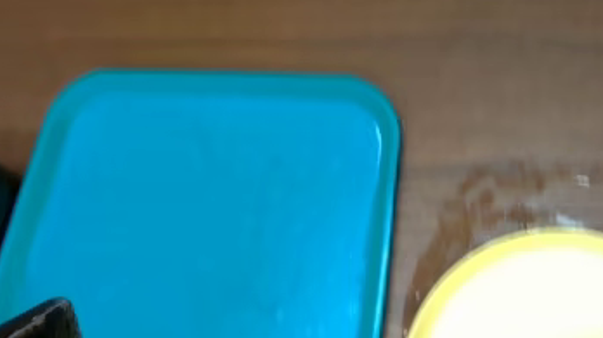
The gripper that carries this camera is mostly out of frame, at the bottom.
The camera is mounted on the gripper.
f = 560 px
Would the gripper have to move left or right to meet the turquoise tray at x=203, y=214? left
Along the approach axis only, how far from the fingertips to the turquoise tray? 11.2 inches
